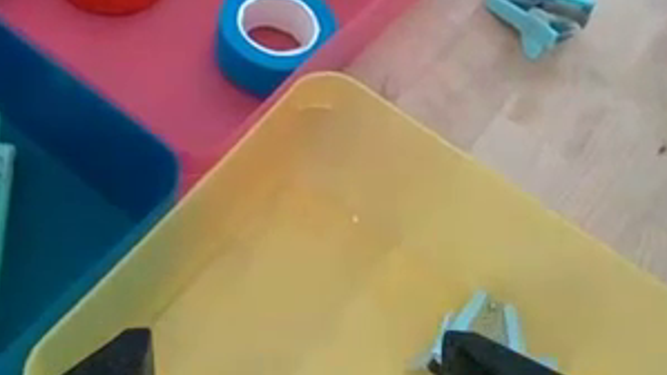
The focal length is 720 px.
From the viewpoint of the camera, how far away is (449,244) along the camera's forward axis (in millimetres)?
340

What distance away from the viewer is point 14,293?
295 millimetres

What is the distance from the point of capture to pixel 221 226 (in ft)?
1.05

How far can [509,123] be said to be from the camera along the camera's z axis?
1.340ft

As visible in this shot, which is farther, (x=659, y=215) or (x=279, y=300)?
(x=659, y=215)

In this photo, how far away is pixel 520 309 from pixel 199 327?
0.480ft

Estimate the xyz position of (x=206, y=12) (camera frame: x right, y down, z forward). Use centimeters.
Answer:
(-7.2, -9.8, 40.2)

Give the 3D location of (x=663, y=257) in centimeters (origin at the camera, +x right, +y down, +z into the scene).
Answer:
(16.2, 3.6, 38.5)

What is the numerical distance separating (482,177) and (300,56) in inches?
4.51

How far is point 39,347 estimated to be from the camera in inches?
8.68

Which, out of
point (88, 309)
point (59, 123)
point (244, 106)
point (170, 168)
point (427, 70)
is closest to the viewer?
point (88, 309)

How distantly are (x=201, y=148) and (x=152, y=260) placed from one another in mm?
100

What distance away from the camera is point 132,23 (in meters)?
0.39

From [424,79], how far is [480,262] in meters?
0.12

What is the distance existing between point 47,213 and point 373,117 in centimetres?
15.3

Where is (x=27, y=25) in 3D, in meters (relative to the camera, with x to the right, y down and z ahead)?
(-0.162, -0.086, 0.368)

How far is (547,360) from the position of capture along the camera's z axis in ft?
1.11

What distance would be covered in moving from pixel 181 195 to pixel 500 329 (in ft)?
0.50

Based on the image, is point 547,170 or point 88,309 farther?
point 547,170

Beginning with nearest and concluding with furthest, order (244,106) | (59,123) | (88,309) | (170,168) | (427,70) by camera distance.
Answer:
(88,309), (170,168), (59,123), (244,106), (427,70)

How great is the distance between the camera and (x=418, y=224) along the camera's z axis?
342mm

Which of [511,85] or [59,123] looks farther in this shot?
[511,85]

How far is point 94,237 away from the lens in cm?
31.7
